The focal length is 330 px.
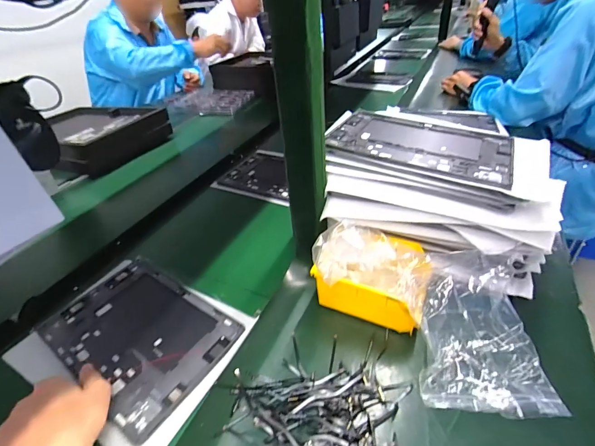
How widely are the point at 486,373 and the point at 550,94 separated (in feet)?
2.603

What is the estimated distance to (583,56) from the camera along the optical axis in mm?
775

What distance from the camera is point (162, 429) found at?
1.137ft

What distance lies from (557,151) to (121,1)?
1579mm

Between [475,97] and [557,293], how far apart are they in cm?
74.6

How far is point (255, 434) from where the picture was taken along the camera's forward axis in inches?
13.08

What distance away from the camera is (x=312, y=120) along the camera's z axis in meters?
0.377

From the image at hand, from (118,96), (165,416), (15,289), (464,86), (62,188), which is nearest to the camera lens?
(165,416)

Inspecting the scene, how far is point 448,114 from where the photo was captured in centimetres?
94.5

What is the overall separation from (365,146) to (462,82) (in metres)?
0.840

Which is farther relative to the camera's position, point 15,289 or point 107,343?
point 15,289

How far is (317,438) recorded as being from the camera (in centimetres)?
32.1

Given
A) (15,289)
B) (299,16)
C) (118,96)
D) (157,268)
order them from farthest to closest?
(118,96) > (15,289) > (157,268) > (299,16)

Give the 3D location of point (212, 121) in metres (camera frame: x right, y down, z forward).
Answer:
(-0.292, -0.349, 1.125)

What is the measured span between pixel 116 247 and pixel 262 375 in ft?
1.227

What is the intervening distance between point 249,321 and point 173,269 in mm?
179

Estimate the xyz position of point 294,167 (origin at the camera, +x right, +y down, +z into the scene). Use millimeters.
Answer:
(-3, -72, 421)

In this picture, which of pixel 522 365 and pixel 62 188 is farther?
pixel 62 188

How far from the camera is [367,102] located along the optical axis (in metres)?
1.228

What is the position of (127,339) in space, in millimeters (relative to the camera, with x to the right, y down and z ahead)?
(-230, 156, 442)

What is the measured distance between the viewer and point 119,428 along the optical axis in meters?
0.349

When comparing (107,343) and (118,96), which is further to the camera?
(118,96)

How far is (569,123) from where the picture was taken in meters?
0.881
